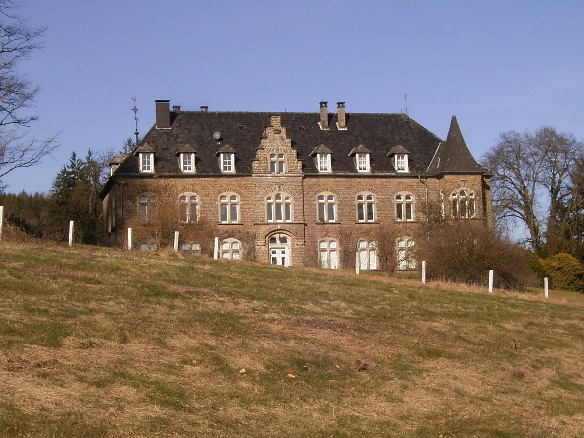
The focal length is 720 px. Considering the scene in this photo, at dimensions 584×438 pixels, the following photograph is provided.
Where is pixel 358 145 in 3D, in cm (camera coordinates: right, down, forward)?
(428, -472, 4628)

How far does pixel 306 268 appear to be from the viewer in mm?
30500

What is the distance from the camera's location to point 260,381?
12.9m

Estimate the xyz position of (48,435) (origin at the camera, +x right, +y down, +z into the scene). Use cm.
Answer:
(-323, 287, 959)

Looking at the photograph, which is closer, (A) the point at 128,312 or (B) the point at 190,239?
(A) the point at 128,312

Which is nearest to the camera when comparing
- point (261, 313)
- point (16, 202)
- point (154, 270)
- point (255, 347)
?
point (255, 347)

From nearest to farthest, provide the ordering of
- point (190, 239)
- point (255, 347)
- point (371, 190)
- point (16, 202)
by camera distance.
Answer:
point (255, 347) < point (190, 239) < point (371, 190) < point (16, 202)

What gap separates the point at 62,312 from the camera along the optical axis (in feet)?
47.6

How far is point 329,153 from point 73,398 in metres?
35.5

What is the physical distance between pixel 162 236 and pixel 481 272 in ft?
51.2

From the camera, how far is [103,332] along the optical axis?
13773 mm

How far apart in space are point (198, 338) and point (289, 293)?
6.35 metres

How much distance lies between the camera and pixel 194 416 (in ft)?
36.0

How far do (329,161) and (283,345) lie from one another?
30891mm

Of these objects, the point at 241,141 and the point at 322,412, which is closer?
the point at 322,412

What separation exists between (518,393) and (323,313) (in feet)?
18.5

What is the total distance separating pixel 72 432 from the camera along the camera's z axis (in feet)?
32.1

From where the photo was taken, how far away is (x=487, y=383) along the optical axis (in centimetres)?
1492

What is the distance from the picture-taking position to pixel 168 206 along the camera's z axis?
3653 centimetres

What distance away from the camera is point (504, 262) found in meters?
34.8

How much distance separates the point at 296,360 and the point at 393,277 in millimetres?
19267

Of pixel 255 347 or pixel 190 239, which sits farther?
pixel 190 239

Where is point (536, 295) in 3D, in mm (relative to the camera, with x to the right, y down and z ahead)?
(11036, 3452, 32594)
